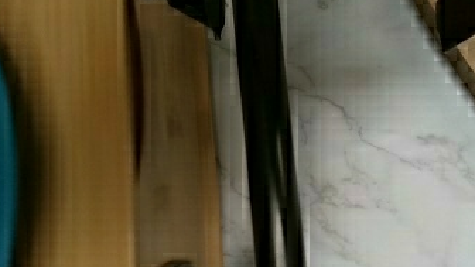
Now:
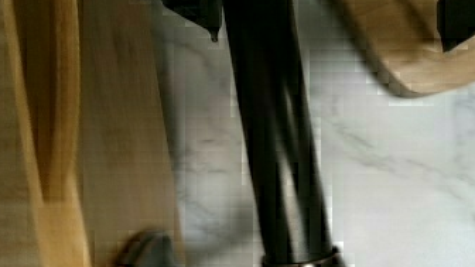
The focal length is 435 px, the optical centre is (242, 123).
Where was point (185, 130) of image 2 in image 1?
[327, 170]
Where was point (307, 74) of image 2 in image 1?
[436, 125]
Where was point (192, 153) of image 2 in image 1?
[333, 189]
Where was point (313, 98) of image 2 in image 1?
[441, 146]
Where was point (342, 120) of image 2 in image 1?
[469, 167]
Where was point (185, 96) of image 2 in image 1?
[327, 141]
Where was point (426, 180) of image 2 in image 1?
out of view
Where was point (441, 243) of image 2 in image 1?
out of view
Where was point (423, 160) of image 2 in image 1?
out of view
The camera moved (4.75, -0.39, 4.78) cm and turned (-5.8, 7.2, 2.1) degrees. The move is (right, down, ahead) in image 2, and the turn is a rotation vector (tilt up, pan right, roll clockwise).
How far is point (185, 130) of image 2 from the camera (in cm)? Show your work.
Match in image 1: (327, 170)
Lens distortion: small
With the camera's turn undone = (327, 170) rotated by (5.8, -7.2, -2.1) degrees = (272, 123)
Shift in x = 272 − 185 = 87 px
Pixels from centre = 272 − 242 = 30 px
Depth = (focal length × move right − pixels from centre × move ahead) / shift = (435 × 4.75 − 30 × 4.78) / 87 = (2066.25 − 143.4) / 87 = 1922.85 / 87 = 22.1 cm
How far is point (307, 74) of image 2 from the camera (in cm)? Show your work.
Match in image 1: (436, 125)
Lens distortion: small
With the camera's turn undone = (436, 125) rotated by (5.8, -7.2, -2.1) degrees = (374, 76)
Shift in x = 374 − 307 = 67 px
Pixels from centre = 374 − 242 = 132 px
Depth = (focal length × move right − pixels from centre × move ahead) / shift = (435 × 4.75 − 132 × 4.78) / 67 = (2066.25 − 630.96) / 67 = 1435.29 / 67 = 21.4 cm
